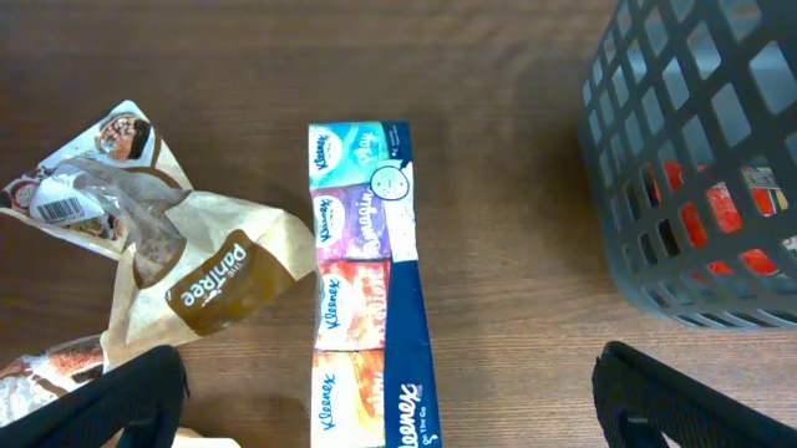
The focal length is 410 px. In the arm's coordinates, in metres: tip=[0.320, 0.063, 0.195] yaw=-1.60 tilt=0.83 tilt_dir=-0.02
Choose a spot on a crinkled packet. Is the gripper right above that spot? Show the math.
Crinkled packet: pixel (375, 393)
Going straight down, the gripper lands at: (399, 378)
Offset right in the image ≈ -0.014 m
Offset up in the image ≈ -0.008 m
Image right, in the arm's axes = (cos(yaw), sin(yaw)) = (cos(-1.60), sin(-1.60)) = (-0.029, -1.000)
Image up, in the arm's axes = (-sin(yaw), cos(yaw)) = (1.000, -0.029)
Move = offset right * image right + offset up * image up = -0.014 * (-0.029, -1.000) + (-0.008) * (1.000, -0.029) = (-0.008, 0.014) m
Goal = tip + move = (0.320, 0.063) + (-0.008, 0.014) = (0.312, 0.077) m
Length of the move = sqrt((-0.008)^2 + 0.014^2) = 0.016 m
Lined up (within 0.02 m)? 0.016 < 0.02, so yes
